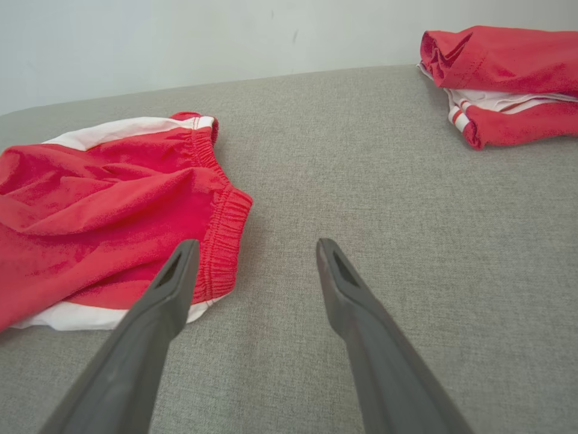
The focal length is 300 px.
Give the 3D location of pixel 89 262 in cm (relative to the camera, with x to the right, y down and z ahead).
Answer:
(-12.5, 2.9, 17.3)

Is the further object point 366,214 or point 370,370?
point 366,214

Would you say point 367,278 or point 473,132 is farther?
point 473,132

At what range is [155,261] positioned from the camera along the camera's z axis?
0.174 m

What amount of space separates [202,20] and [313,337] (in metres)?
0.529

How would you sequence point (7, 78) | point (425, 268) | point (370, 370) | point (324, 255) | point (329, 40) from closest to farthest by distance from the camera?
point (370, 370), point (324, 255), point (425, 268), point (329, 40), point (7, 78)

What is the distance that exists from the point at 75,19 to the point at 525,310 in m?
0.735

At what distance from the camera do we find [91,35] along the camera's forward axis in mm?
510

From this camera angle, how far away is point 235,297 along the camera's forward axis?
6.95 inches

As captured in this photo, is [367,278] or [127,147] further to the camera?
[127,147]

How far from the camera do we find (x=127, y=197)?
17.6 centimetres

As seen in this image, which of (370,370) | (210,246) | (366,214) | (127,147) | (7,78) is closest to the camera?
(370,370)

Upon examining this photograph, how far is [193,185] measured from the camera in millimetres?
167

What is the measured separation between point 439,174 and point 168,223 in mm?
188

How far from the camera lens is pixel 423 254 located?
0.590ft

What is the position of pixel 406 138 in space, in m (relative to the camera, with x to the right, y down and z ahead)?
(0.095, -0.064, 0.247)

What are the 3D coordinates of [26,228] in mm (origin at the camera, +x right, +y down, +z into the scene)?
(-175, 8, 179)

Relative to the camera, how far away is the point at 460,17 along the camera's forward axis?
1.430 ft

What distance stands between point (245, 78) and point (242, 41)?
6.3 centimetres

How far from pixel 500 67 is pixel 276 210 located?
20.3 cm

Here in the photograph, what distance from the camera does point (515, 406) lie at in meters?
0.131

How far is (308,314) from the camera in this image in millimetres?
166

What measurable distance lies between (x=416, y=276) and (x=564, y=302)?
7.2cm
